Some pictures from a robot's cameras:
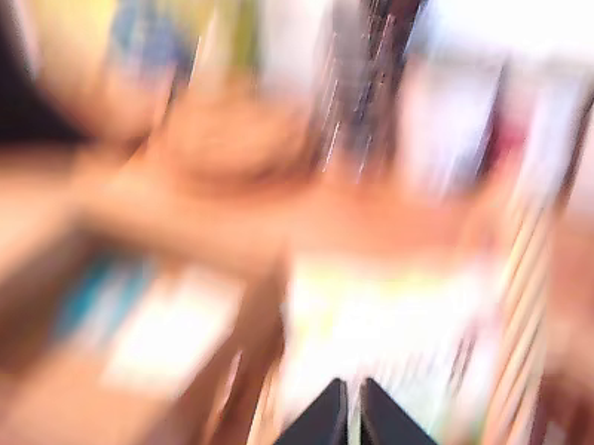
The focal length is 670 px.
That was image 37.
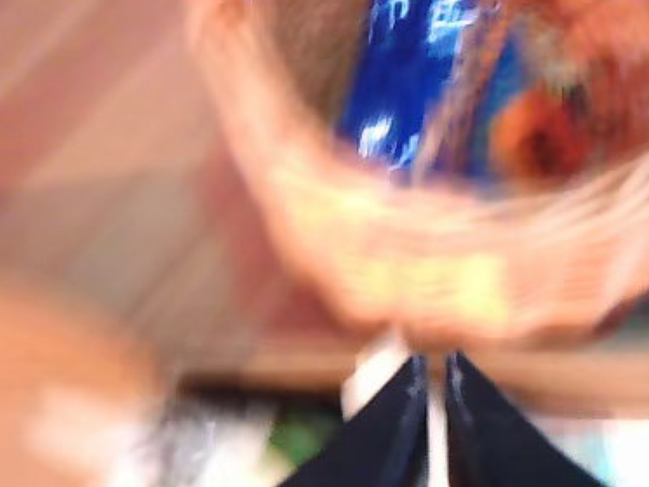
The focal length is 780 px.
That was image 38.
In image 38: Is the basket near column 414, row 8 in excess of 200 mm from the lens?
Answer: yes
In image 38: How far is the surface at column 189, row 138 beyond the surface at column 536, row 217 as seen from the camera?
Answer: roughly 170 mm
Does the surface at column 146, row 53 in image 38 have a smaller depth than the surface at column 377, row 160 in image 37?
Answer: yes
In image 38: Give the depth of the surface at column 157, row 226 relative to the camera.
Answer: roughly 366 mm
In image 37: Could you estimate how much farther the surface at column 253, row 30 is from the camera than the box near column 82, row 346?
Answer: roughly 254 mm
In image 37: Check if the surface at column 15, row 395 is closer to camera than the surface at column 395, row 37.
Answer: yes
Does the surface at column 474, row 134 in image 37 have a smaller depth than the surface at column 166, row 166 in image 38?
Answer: no
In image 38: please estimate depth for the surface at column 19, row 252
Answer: roughly 371 mm
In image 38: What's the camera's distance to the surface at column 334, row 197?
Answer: roughly 221 mm
